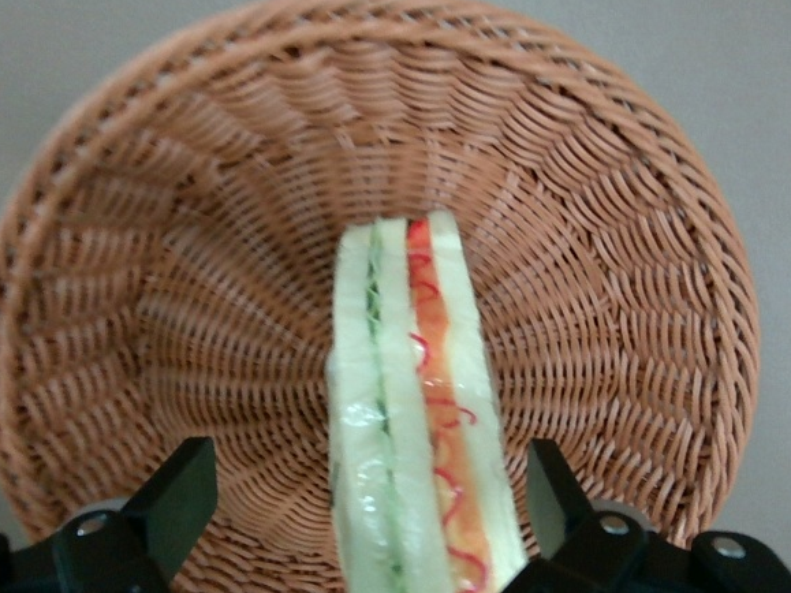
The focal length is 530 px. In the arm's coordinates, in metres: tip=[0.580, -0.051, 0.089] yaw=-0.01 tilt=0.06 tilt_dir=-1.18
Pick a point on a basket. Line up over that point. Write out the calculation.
Basket: pixel (157, 290)
Spot straight below the gripper: (375, 447)
Gap right in the picture ≈ -0.097 m
Gap up in the picture ≈ 0.032 m
Picture right, in the arm's axes = (cos(yaw), sin(yaw)) = (cos(-0.01), sin(-0.01)) = (1.000, -0.010)
Picture up, in the arm's axes = (-sin(yaw), cos(yaw)) = (0.010, 1.000)
Move = gap right × picture right + gap up × picture up = -0.097 × (1.000, -0.010) + 0.032 × (0.010, 1.000) = (-0.097, 0.033) m
Goal = tip + move = (0.580, -0.051) + (-0.097, 0.033) = (0.483, -0.018) m
Length of the move = √((-0.097)² + 0.033²) = 0.102 m
Lined up to begin with (within 0.02 m)? 0.102 ≥ 0.02, so no
